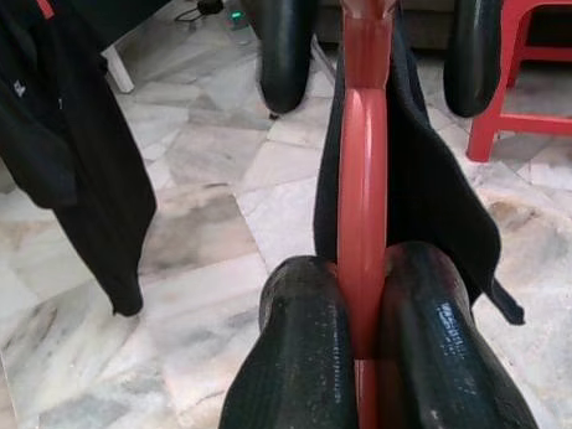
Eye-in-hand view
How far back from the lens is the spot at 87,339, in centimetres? Close to 108.1 centimetres.
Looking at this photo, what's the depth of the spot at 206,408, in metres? About 0.898 metres.
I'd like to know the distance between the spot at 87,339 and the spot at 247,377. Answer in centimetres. Approximately 112.7 centimetres.
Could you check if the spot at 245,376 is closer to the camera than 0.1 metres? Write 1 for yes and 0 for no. 1
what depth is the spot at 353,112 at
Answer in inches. Close to 3.6 inches.
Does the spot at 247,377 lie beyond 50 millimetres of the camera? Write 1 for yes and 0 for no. 1
